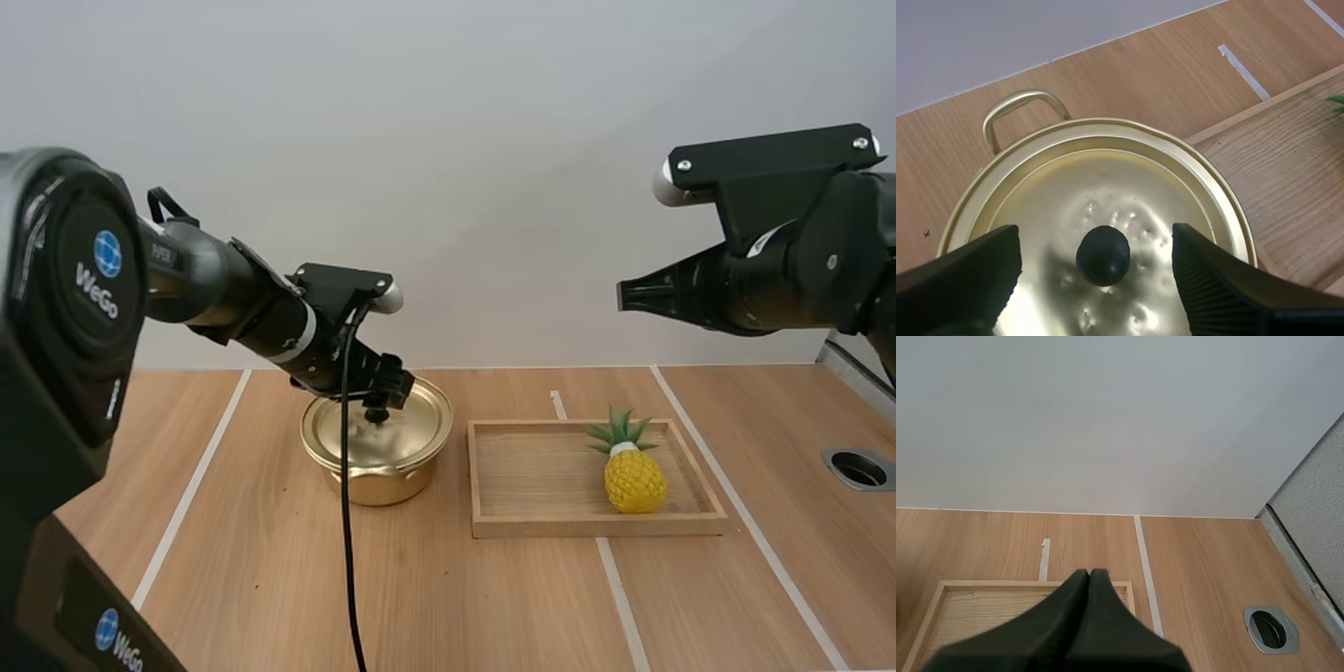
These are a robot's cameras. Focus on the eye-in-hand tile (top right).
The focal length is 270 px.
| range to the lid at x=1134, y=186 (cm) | 16.4 |
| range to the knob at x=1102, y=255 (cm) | 12.2 |
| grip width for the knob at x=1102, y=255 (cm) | 2.5 |
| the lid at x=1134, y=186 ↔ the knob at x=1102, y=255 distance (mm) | 53 |
